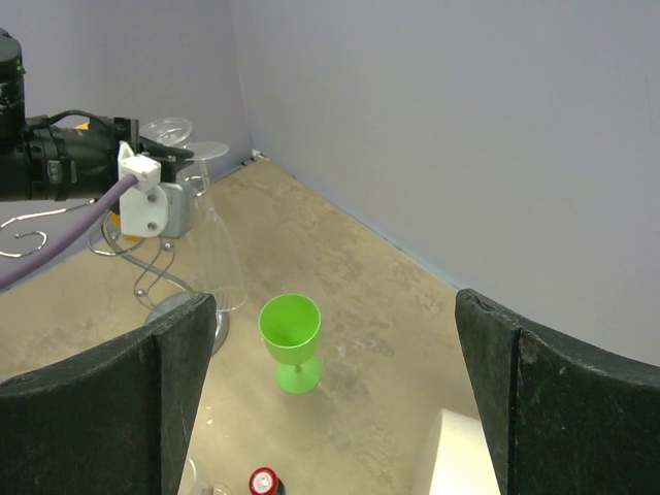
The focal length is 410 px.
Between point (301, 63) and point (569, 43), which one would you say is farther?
point (301, 63)

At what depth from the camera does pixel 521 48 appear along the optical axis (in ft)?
1.609

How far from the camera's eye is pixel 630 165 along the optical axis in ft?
1.544

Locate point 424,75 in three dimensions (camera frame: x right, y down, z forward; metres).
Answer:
(0.131, -0.266, 0.605)

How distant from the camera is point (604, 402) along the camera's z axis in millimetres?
67

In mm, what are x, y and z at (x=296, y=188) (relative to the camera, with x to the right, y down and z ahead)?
(-98, -156, 980)

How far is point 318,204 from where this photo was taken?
3.082 ft

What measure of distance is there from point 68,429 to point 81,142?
306mm

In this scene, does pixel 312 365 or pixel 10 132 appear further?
pixel 312 365

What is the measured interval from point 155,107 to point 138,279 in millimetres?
363

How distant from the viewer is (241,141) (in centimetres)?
106.1

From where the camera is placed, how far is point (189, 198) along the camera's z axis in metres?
0.302

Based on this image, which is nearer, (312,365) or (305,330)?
(305,330)

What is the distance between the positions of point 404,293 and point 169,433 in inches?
27.07

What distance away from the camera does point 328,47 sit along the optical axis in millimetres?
712

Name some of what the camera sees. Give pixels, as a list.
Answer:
- glass (213, 253)

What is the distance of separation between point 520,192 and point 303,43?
47.4 centimetres

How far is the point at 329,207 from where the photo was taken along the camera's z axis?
3.055 feet
